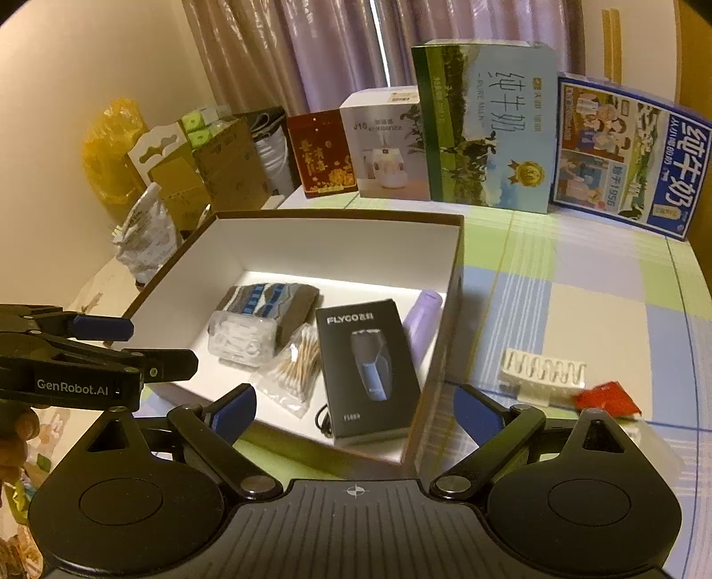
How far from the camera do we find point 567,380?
9.78 inches

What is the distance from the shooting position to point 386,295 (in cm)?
41.4

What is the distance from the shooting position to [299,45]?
3.578ft

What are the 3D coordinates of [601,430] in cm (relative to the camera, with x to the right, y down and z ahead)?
(6.7, 3.3, 6.7)

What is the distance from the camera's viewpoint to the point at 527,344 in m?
0.327

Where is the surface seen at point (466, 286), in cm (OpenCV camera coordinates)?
(14.2, -2.6, 40.2)

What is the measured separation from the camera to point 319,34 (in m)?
1.047

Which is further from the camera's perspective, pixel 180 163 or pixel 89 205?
pixel 89 205

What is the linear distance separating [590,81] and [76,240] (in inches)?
70.12

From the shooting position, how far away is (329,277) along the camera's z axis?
44.9 cm

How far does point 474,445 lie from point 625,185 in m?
0.463

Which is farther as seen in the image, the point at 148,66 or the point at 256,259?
the point at 148,66

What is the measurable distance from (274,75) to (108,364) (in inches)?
60.99

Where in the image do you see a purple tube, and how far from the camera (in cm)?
[422, 325], 35.0 cm

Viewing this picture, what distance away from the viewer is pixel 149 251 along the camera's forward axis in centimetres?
94.8

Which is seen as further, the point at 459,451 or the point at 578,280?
the point at 578,280

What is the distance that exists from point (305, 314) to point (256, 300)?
0.073m

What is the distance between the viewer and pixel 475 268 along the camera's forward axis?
418 mm
